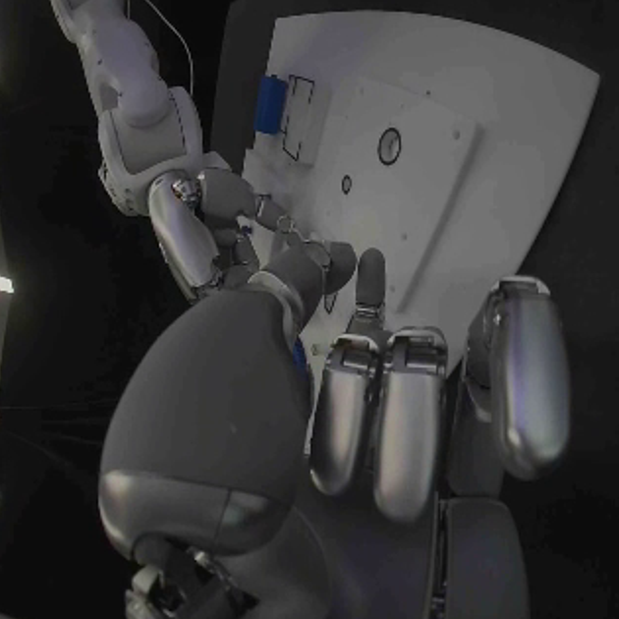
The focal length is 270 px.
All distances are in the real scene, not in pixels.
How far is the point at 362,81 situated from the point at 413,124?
6.3 centimetres

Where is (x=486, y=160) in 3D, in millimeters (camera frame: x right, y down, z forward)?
(99, -66, 122)

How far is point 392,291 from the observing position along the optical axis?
0.18 m

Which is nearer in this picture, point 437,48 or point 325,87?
point 437,48

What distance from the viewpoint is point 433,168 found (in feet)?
0.48

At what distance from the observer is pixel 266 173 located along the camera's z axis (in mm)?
336

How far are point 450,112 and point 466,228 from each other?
56 millimetres

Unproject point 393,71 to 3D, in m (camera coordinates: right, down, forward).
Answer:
(0.064, -0.141, 0.164)

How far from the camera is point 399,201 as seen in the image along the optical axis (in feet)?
0.56

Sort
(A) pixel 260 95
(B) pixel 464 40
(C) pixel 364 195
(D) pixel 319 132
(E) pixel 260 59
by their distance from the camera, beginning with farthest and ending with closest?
(E) pixel 260 59
(A) pixel 260 95
(D) pixel 319 132
(C) pixel 364 195
(B) pixel 464 40

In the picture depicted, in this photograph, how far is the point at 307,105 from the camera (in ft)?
0.80

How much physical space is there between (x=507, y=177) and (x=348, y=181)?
12.5 centimetres

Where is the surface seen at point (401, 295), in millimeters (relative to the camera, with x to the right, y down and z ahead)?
(63, -7, 178)

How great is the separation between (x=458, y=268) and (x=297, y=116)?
0.21 meters

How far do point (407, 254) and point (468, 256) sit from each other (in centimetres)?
4.1

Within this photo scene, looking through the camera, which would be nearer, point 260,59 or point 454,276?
point 454,276

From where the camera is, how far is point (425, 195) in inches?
6.05

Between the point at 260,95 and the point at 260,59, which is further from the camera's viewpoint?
the point at 260,59

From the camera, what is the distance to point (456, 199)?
142 mm

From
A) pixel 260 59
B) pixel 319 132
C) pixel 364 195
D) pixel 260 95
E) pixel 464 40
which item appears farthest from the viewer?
pixel 260 59

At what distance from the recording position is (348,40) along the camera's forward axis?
0.644 feet

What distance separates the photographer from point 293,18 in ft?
0.86

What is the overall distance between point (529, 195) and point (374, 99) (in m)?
0.12
